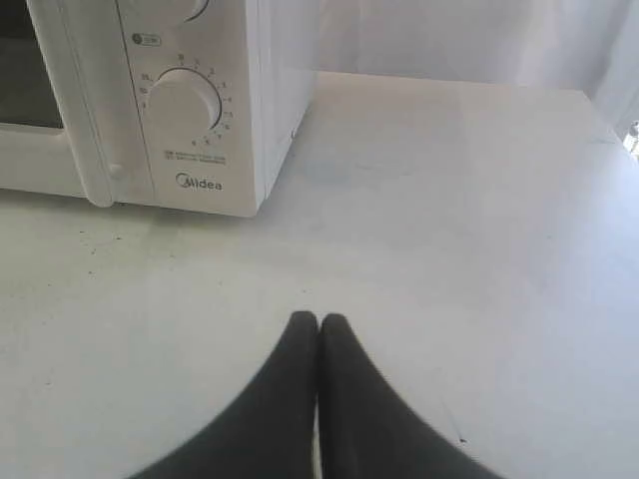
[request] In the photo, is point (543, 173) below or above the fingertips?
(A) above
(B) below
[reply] (A) above
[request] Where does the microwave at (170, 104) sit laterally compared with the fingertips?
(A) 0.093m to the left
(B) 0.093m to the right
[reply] (A) 0.093m to the left
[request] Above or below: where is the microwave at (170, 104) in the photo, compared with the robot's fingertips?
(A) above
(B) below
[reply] (A) above
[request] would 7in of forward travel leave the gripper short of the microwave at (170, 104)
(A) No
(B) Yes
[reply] (B) Yes
